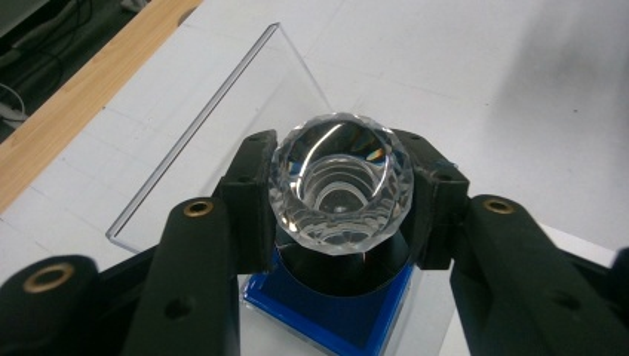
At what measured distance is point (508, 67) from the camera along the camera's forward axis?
0.25 meters

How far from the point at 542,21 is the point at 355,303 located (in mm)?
280

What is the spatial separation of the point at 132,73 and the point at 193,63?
7.7 centimetres

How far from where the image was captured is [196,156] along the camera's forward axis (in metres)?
0.26

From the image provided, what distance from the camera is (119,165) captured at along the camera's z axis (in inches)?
10.40

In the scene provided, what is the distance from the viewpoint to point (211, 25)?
0.33 metres

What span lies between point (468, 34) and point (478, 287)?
26.9 cm

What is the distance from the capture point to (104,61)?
1.164 ft

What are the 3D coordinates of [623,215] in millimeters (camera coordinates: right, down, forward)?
(186, 23, 192)

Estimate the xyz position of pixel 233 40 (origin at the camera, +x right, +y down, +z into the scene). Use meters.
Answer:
(-0.078, -0.135, 0.315)

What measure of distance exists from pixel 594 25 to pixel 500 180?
0.554 feet

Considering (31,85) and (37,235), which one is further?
(31,85)

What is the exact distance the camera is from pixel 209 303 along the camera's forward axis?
5.3cm

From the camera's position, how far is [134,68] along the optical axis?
1.103 ft

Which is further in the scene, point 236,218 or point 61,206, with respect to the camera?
point 61,206

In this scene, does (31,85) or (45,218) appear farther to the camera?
(31,85)

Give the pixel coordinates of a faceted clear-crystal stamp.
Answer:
(337,178)

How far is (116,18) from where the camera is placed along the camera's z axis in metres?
1.51
